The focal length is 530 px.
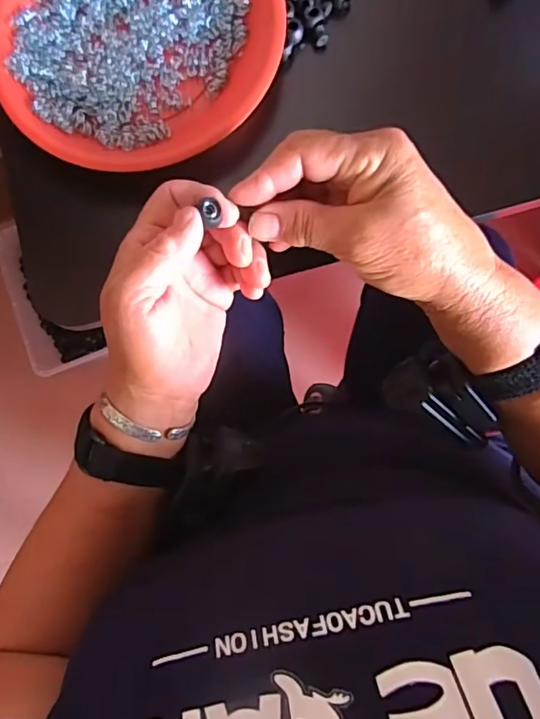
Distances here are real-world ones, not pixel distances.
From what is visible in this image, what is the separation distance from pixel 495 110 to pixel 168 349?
1.738ft

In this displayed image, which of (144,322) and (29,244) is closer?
(144,322)

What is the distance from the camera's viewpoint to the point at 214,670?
0.205 metres

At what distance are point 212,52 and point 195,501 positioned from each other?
0.975ft

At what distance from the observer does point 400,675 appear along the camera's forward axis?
7.72 inches

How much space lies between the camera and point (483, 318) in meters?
0.283

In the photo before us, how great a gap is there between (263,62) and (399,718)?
35.4cm

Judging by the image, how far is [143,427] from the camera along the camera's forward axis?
287 mm

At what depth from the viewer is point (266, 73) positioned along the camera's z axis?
13.30 inches

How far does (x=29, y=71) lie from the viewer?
342mm

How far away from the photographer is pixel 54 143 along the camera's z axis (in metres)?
0.333

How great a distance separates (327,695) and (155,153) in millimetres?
312

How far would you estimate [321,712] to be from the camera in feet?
0.624

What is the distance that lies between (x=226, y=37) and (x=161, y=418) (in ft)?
0.862

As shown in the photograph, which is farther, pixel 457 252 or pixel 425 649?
pixel 457 252

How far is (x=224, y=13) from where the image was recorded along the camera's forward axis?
14.04 inches

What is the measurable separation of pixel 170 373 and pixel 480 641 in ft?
0.588

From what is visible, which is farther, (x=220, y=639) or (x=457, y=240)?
(x=457, y=240)

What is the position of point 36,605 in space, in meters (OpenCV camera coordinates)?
(-0.138, 0.144, 0.300)

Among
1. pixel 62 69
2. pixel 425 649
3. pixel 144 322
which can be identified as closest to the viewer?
pixel 425 649

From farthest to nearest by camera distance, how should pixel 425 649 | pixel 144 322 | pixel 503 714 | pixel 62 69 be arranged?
pixel 62 69
pixel 144 322
pixel 425 649
pixel 503 714

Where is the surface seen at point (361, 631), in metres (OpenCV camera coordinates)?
(0.034, 0.104, 0.209)

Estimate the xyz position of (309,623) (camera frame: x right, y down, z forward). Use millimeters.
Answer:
(15, 104, 214)
